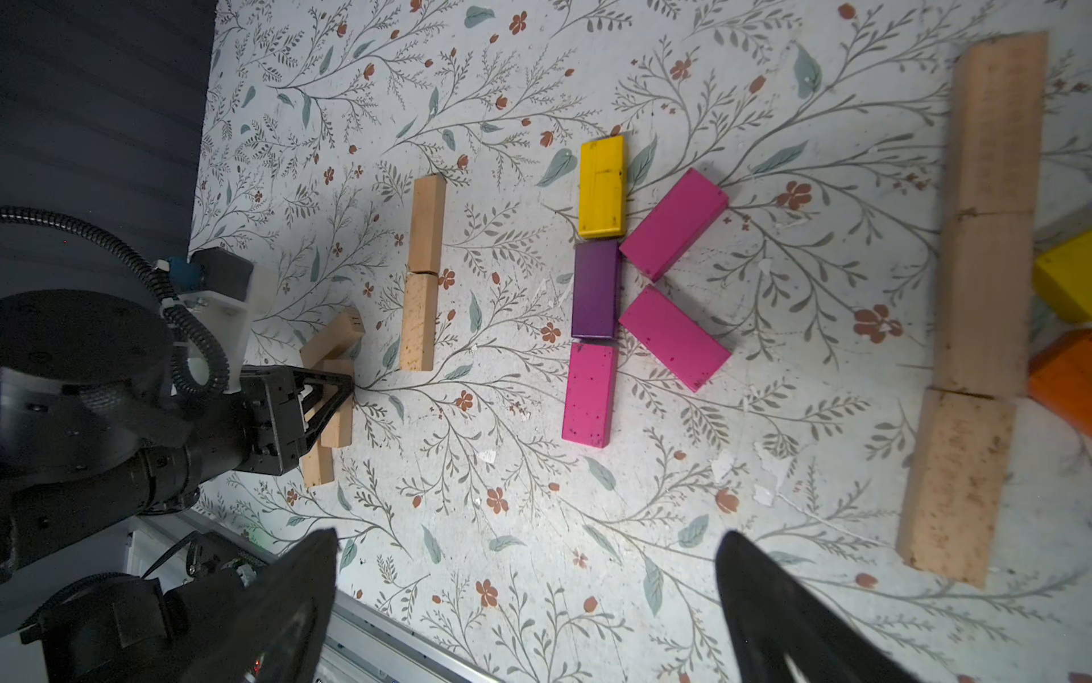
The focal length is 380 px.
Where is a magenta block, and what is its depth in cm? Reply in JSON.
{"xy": [587, 394], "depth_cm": 24.7}
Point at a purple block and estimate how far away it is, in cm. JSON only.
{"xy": [596, 289], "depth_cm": 25.0}
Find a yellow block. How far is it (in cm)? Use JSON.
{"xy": [602, 186], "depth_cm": 25.3}
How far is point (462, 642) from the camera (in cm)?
29.1
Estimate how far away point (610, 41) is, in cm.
27.3
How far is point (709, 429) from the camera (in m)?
0.227
